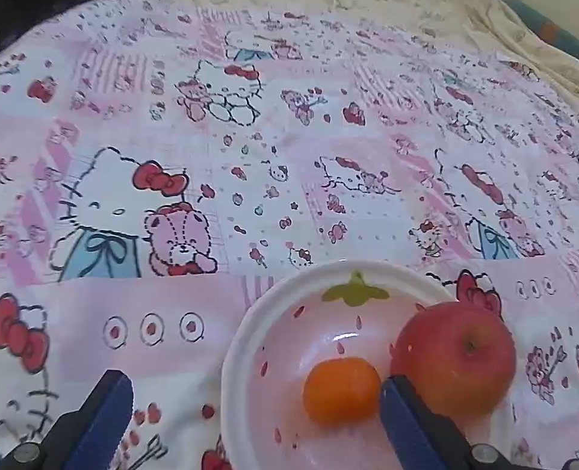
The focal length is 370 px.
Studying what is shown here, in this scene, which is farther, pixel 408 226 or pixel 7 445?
pixel 408 226

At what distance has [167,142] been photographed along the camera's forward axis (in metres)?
0.30

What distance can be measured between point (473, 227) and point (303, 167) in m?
0.16

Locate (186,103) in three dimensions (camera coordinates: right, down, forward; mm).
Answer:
(-97, -131, 340)

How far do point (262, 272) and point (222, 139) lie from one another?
142 millimetres

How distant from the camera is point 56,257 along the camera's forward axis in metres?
0.20

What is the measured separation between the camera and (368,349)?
240mm

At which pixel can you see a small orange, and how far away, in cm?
[341, 391], 18.0 cm

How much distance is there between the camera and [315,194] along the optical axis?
298 mm

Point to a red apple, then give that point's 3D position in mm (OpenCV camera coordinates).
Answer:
[454,360], at (89, 63, 174)

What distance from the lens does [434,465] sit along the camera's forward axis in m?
0.07

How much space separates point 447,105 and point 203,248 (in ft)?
1.36

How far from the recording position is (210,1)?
67.4 centimetres

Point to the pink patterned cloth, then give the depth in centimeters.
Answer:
(192,164), 28.8 centimeters

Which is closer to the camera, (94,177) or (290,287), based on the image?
(290,287)

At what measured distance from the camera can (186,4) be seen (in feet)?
2.01

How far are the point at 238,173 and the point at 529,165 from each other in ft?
1.31

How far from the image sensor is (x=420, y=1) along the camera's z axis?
96.3 centimetres

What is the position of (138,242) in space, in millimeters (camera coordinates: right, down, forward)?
(-93, 3, 217)

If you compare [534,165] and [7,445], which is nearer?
[7,445]
